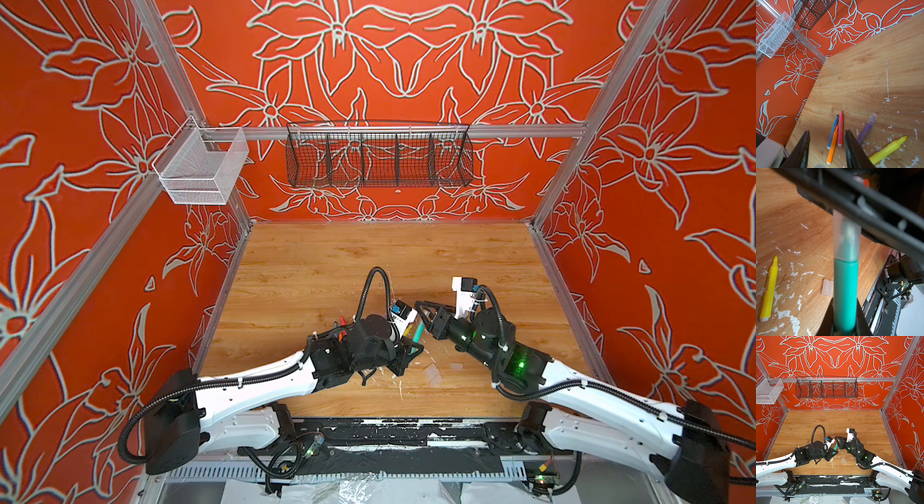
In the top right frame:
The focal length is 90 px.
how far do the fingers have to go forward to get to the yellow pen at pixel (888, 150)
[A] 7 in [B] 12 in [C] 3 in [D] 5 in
[C] 3 in
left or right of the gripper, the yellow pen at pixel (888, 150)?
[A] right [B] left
[A] right
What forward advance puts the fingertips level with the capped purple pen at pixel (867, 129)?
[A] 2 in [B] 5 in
[B] 5 in
